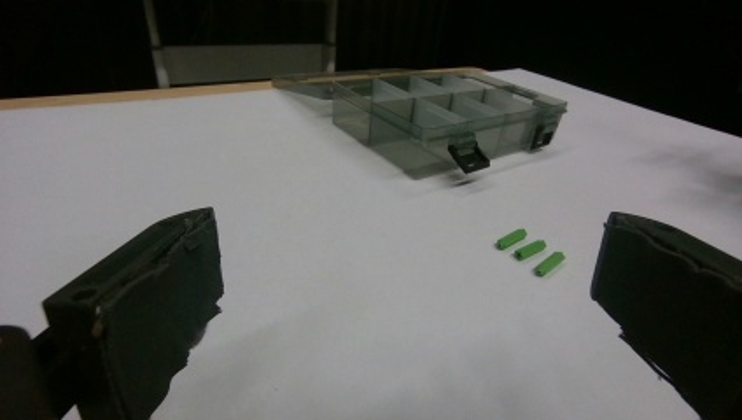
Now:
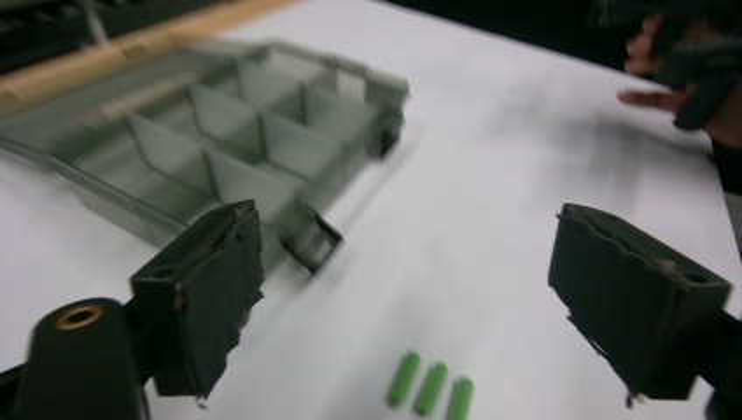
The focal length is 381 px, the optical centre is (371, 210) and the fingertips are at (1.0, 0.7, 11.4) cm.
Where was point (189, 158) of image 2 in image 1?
[404, 98]
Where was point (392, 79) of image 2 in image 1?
[554, 101]
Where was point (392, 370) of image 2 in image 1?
[504, 234]
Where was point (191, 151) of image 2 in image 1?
[406, 96]
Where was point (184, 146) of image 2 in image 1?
[402, 93]
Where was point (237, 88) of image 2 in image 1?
[440, 82]
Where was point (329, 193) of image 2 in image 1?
[488, 138]
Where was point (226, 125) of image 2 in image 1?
[429, 92]
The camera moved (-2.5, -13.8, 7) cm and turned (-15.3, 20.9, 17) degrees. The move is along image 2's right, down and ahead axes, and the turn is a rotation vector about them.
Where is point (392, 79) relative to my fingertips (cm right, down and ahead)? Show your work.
Match in image 1: (554, 101)
Lens distortion: small
With the camera's turn undone = (554, 101) rotated by (15.3, -20.9, -17) degrees = (361, -37)
Parallax in y = -37 − 79 = -116 px
Pixels from centre = -37 − 210 = -247 px
Depth = (focal length × move down − pixels from centre × move ahead) ÷ parallax = (381 × (-13.8) − (-247) × 7) ÷ (-116) = (-5257.8 − (-1729)) ÷ (-116) = -3528.8 ÷ (-116) = 30.4 cm
Right of the camera = (x − centre x) × depth ÷ focal length = (392 − 371) × 30.4 ÷ 381 = 1.7 cm
Down from the camera = (y − centre y) × depth ÷ focal length = (79 − 210) × 30.4 ÷ 381 = -10.5 cm
From the fingertips = (right, down, depth) − fingertips = (1.7, -10.5, 30.4) − (1.0, 0.7, 11.4) = (0.7, -11.2, 19.0) cm
Would the fingertips close on that exact spot? no
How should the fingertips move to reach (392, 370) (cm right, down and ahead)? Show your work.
Match in image 1: (504, 234)
Lens distortion: small
With the camera's turn undone = (504, 234) rotated by (15.3, -20.9, -17) degrees = (349, 114)
Parallax in y = 114 − 370 = -256 px
Pixels from centre = 114 − 210 = -96 px
Depth = (focal length × move down − pixels from centre × move ahead) ÷ parallax = (381 × (-13.8) − (-96) × 7) ÷ (-256) = (-5257.8 − (-672)) ÷ (-256) = -4585.8 ÷ (-256) = 17.9 cm
Right of the camera = (x − centre x) × depth ÷ focal length = (392 − 371) × 17.9 ÷ 381 = 1.0 cm
Down from the camera = (y − centre y) × depth ÷ focal length = (370 − 210) × 17.9 ÷ 381 = 7.5 cm
From the fingertips = (right, down, depth) − fingertips = (1.0, 7.5, 17.9) − (1.0, 0.7, 11.4) = (0.0, 6.8, 6.5) cm
Would the fingertips close on that exact spot? no
